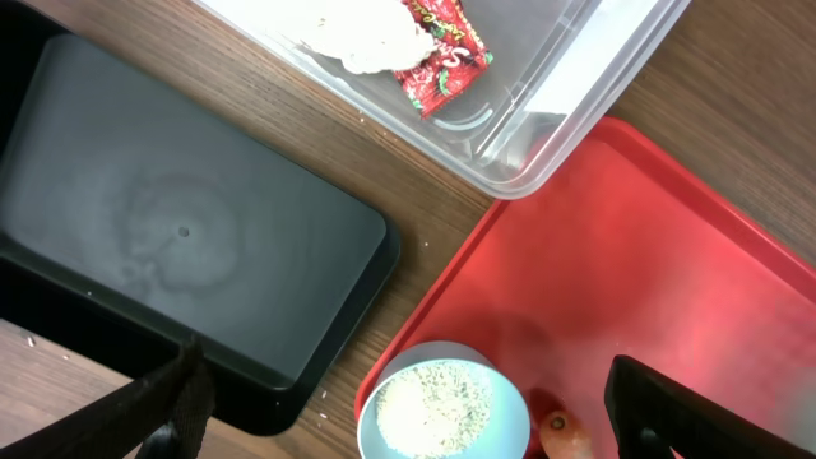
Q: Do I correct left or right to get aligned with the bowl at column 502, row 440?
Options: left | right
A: right
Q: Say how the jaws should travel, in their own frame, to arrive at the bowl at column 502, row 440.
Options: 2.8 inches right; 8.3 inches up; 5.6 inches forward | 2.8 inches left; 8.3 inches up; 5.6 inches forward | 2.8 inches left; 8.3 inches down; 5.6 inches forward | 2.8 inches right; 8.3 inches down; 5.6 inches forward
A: 2.8 inches right; 8.3 inches down; 5.6 inches forward
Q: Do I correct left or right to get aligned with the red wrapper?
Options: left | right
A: right
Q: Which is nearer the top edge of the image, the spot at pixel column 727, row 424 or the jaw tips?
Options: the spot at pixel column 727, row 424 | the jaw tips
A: the jaw tips
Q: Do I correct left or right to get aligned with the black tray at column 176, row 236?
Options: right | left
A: left
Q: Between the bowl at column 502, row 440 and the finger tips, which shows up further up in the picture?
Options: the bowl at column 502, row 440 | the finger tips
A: the finger tips
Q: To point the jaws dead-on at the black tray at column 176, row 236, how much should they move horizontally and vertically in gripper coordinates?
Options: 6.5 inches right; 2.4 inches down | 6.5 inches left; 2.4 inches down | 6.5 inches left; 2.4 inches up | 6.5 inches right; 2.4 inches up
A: 6.5 inches left; 2.4 inches down
